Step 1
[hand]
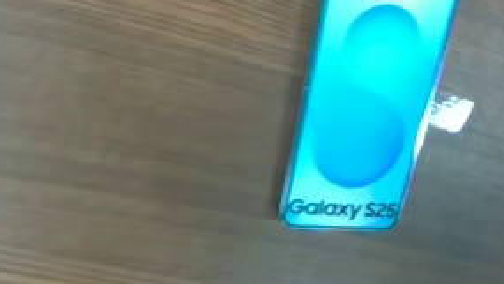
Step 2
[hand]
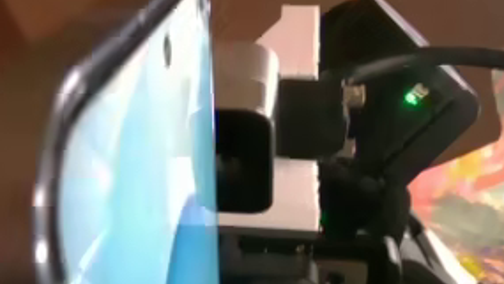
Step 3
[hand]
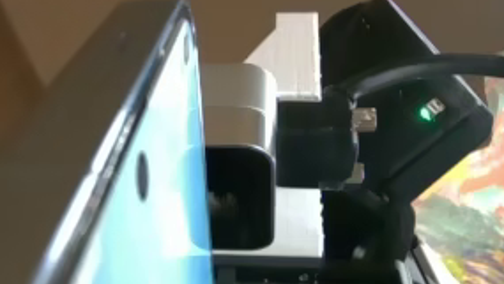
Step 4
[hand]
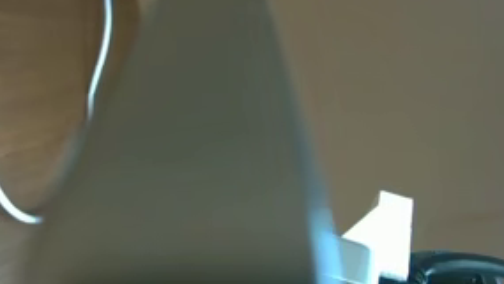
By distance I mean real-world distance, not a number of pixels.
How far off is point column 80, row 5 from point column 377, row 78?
~422 millimeters

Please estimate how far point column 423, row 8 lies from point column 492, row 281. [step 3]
Around 2203 millimeters.

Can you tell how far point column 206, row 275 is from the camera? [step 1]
Estimated at 309 millimeters.

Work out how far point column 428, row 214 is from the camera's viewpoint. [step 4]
Maybe 873 millimeters.

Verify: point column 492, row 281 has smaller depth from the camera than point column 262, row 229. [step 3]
no

